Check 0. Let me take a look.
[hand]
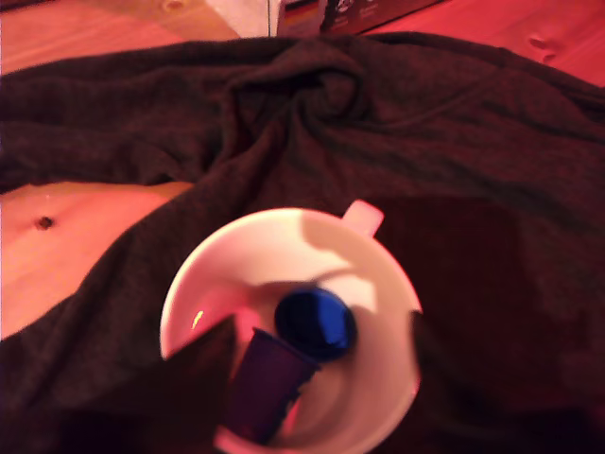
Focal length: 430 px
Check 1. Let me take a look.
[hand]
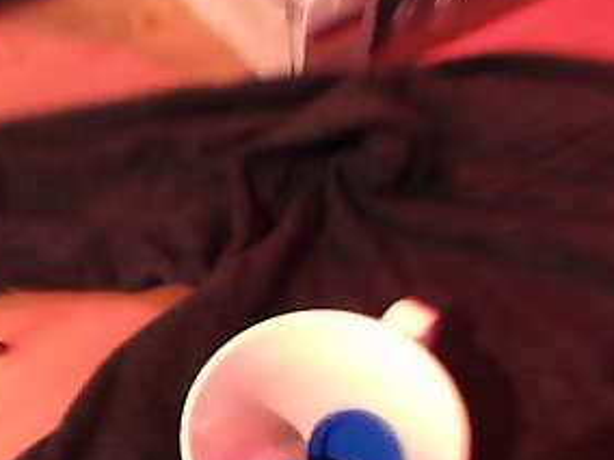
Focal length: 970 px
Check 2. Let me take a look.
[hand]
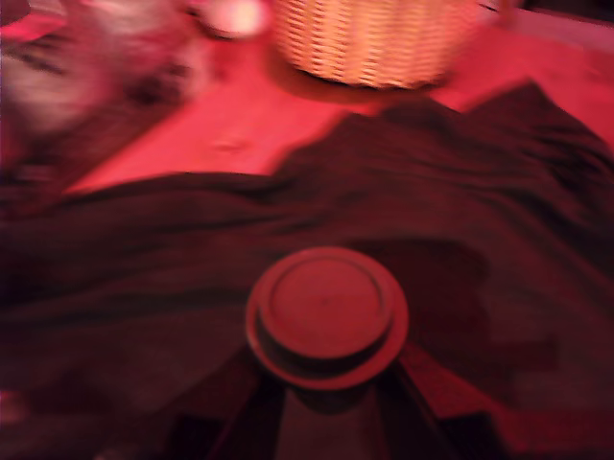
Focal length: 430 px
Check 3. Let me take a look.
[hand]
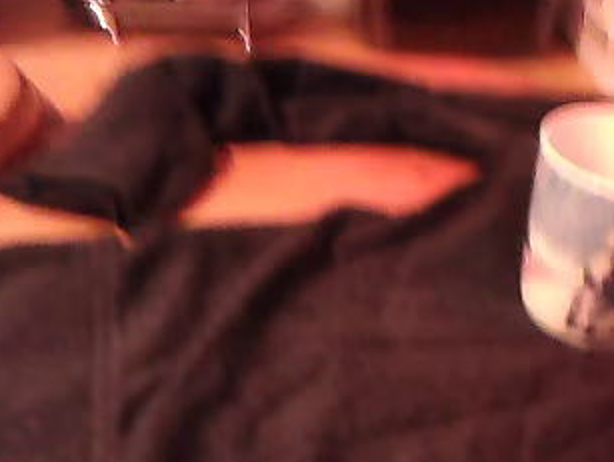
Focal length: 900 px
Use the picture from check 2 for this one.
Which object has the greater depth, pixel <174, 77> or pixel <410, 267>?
pixel <174, 77>
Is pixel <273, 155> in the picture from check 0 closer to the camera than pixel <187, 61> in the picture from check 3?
yes
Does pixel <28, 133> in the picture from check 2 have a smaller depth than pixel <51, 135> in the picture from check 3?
yes
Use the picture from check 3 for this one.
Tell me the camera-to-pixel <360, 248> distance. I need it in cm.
43.1 cm
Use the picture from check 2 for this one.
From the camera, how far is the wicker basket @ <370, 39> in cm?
43.3 cm
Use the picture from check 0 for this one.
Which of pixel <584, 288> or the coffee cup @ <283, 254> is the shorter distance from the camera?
the coffee cup @ <283, 254>
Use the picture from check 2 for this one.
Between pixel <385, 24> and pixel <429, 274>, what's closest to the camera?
pixel <429, 274>
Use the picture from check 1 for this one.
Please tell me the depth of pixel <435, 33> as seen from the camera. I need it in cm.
47.8 cm
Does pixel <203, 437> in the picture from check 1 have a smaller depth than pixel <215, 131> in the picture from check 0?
no
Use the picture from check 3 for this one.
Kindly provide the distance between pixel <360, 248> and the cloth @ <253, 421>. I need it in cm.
12.3 cm
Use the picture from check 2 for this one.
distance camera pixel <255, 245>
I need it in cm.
29.1 cm
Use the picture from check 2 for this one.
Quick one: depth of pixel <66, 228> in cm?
28.5 cm
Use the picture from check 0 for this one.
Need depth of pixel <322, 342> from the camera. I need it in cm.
17.9 cm
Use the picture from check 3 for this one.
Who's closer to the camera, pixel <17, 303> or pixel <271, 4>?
pixel <17, 303>
